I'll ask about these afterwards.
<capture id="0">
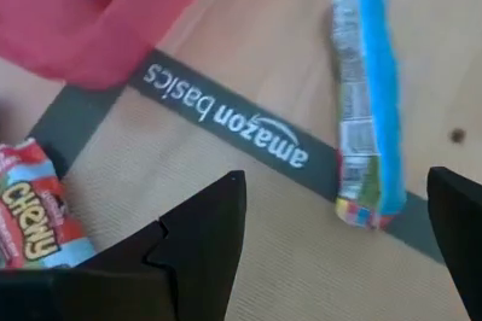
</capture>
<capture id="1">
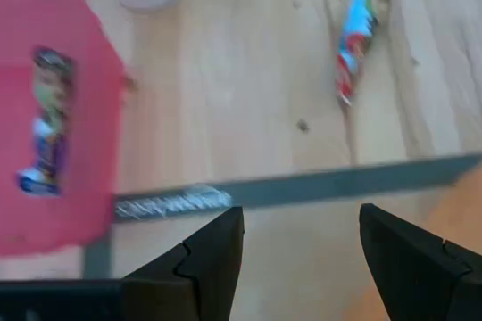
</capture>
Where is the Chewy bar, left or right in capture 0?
left
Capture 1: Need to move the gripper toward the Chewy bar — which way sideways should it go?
right
